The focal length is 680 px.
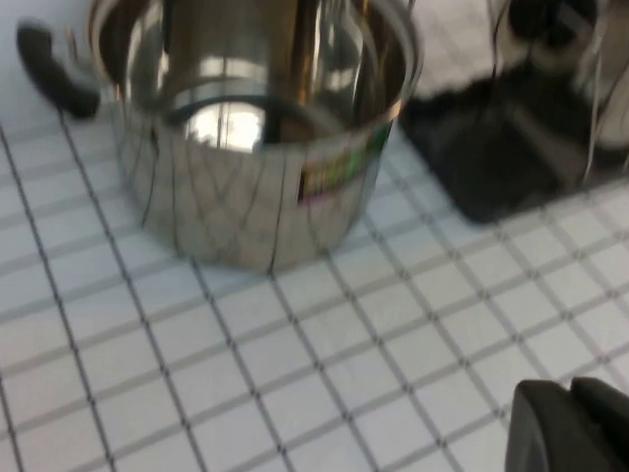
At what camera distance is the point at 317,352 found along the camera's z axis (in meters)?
0.48

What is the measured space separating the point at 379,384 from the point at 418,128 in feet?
0.88

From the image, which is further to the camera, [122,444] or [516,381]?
[516,381]

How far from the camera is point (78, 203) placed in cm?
54.7

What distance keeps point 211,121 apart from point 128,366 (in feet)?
0.81

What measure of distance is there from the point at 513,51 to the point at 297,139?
0.20m

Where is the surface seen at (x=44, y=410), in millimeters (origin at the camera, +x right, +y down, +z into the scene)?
(-173, 112, 430)

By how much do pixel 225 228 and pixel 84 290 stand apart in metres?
0.11

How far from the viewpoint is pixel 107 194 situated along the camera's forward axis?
55.6cm

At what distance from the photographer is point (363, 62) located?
22.17 inches

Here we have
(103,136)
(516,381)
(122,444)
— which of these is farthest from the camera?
(103,136)

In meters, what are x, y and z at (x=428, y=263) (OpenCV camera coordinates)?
(0.091, 0.022, 0.544)

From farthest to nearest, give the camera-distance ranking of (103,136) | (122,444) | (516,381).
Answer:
(103,136) > (516,381) > (122,444)

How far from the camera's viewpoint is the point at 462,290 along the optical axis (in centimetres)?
52.9

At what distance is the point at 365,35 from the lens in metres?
0.56

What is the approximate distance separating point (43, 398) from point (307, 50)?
357mm

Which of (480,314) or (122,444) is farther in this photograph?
(480,314)

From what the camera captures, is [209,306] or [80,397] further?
[209,306]

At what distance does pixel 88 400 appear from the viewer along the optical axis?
17.25 inches

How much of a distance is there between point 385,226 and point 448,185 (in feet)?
0.23

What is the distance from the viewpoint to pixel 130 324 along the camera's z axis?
0.48 meters

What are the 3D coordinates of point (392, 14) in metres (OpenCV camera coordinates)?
(0.060, -0.170, 0.530)

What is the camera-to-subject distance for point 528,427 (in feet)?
0.34
